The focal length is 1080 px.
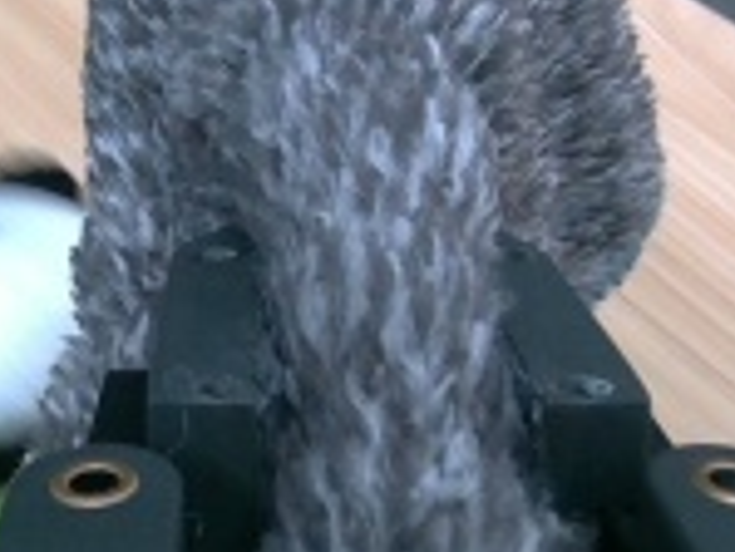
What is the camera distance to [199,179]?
0.341 feet

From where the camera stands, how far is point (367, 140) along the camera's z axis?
91 mm

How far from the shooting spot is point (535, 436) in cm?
7.9

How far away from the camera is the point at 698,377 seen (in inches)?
13.34

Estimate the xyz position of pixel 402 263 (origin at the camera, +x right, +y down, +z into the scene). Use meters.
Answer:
(0.002, -0.001, 0.085)

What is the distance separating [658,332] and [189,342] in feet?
0.939

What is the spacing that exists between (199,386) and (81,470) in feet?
0.034

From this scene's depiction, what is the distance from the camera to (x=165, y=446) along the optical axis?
0.247 feet

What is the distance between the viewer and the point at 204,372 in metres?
0.078

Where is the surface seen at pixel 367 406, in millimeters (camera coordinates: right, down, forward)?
(0, 9, 79)

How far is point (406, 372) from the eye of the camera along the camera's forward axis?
8.0 centimetres

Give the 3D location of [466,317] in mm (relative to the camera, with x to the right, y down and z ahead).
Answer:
(7, 3, 84)

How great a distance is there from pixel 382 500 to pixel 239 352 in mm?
16

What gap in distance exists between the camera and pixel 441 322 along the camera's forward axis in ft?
0.271

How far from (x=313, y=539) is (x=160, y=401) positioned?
0.014 meters

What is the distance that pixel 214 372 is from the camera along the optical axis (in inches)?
3.07
